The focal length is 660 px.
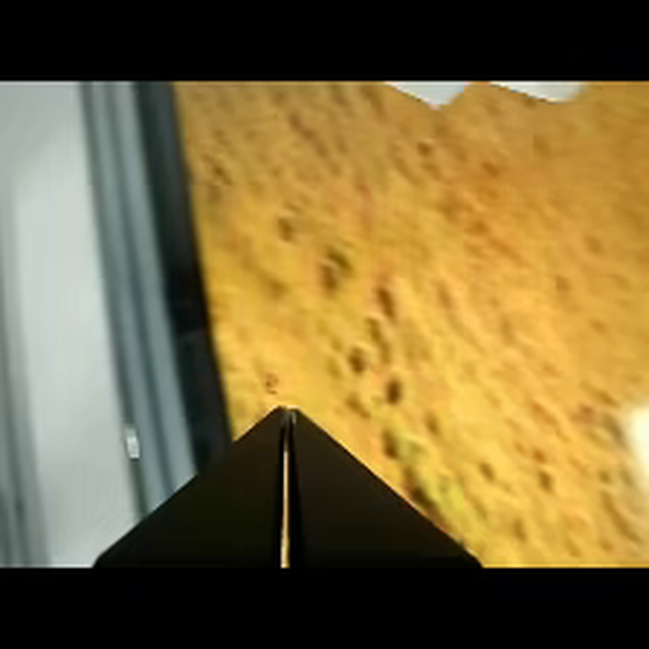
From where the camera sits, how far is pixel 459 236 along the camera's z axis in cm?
49.6

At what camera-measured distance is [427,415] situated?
0.467m

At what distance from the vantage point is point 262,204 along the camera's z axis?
0.536 meters

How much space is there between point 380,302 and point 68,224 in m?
0.279

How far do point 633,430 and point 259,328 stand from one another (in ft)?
0.880

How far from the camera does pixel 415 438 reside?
46.4cm

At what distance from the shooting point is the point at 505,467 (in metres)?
0.447

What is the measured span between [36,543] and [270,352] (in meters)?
0.230

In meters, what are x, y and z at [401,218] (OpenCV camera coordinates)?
(0.092, -0.109, 0.508)

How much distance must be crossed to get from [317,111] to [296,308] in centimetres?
17.0

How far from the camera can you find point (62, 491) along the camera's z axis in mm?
513

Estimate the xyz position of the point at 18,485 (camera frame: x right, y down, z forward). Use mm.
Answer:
(-204, 97, 517)

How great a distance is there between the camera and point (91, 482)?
510 mm

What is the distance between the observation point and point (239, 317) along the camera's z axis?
0.517 metres

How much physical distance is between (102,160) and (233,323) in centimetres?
19.8

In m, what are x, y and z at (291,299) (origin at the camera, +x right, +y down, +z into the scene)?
(0.007, -0.047, 0.511)

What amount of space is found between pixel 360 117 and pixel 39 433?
0.361 meters

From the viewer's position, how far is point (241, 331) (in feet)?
1.685
